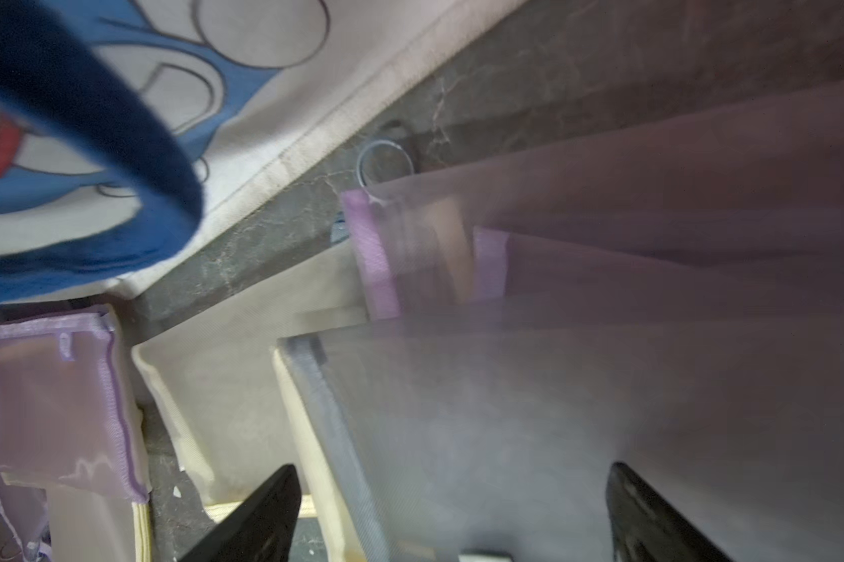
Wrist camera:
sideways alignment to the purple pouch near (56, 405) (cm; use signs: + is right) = -28.8
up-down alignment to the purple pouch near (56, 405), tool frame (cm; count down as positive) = 9.0
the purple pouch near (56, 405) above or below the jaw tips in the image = above
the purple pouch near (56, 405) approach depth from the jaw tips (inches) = 4.8
